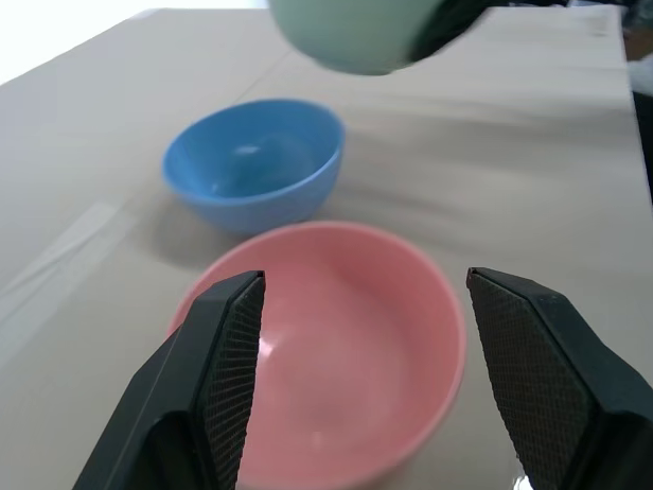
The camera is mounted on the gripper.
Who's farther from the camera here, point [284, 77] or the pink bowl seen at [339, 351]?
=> point [284, 77]
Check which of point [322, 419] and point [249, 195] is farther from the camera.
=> point [249, 195]
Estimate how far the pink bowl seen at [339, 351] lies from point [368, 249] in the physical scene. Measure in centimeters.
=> 6
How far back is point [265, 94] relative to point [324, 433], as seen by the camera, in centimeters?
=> 27
